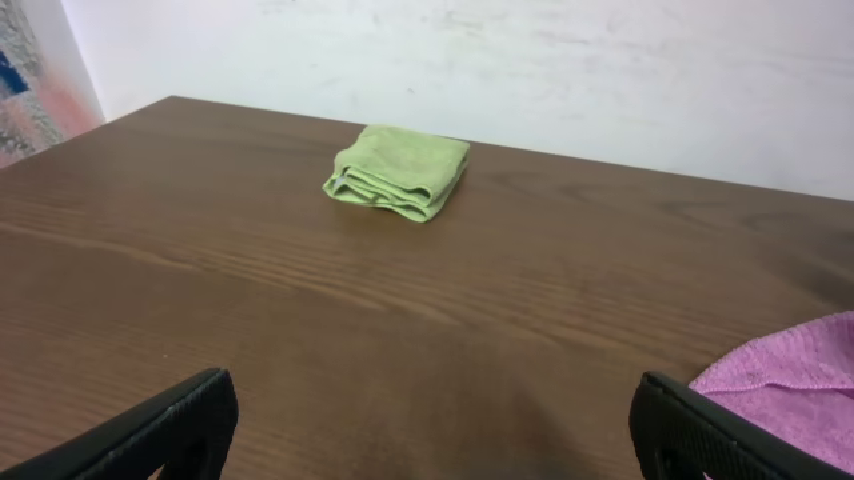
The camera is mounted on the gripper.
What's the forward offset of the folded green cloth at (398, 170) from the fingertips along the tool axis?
37 cm
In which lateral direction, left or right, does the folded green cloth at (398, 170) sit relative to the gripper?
left
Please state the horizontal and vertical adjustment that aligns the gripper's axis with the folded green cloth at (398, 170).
left 3 cm, then down 6 cm
